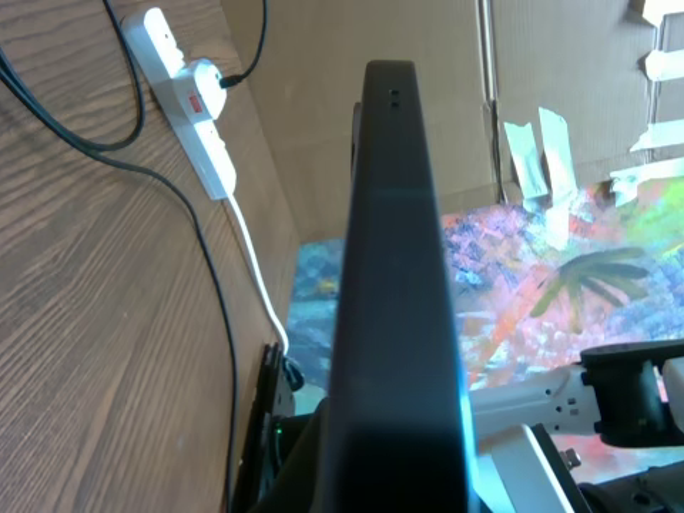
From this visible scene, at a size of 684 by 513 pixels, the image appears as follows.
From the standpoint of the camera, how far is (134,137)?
0.41m

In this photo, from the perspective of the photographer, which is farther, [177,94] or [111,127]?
[177,94]

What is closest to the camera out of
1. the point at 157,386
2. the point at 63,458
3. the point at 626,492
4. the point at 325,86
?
the point at 626,492

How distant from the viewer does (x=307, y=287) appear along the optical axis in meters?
1.08

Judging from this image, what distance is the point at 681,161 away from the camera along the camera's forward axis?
0.94 m

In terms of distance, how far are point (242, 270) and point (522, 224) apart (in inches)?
26.35

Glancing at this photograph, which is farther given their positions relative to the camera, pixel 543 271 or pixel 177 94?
pixel 543 271

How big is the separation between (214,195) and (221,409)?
9.57 inches

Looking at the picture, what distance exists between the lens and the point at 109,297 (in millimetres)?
331

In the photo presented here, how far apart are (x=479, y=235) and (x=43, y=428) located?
91.8cm

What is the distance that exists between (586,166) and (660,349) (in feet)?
2.06

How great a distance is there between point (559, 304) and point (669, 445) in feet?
2.59

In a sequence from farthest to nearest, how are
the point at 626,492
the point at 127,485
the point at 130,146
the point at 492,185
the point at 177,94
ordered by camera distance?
the point at 492,185, the point at 177,94, the point at 130,146, the point at 127,485, the point at 626,492

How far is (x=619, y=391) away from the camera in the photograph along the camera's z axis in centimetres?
42.5

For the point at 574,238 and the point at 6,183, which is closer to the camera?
the point at 6,183

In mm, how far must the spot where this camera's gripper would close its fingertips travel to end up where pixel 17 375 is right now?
228

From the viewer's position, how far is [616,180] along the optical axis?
96.1 centimetres

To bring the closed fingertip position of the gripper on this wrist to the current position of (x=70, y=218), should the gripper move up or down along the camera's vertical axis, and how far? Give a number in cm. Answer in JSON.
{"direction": "up", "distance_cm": 5.9}

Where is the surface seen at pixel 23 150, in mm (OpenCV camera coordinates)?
(-190, -64, 280)

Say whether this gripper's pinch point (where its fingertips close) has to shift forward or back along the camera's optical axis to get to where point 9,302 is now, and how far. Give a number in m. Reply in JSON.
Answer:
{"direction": "forward", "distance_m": 0.153}

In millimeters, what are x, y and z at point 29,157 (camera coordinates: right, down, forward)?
(-190, -60, 284)

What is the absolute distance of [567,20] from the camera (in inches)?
31.75

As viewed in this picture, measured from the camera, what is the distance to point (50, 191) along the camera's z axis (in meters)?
0.30

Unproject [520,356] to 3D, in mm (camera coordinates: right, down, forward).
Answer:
(478, 268, 1220)

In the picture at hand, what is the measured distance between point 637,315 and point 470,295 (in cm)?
44.5

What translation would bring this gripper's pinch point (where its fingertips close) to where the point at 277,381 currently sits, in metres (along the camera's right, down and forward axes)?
(-0.083, 0.122, 0.488)

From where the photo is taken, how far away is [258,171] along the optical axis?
79.1 cm
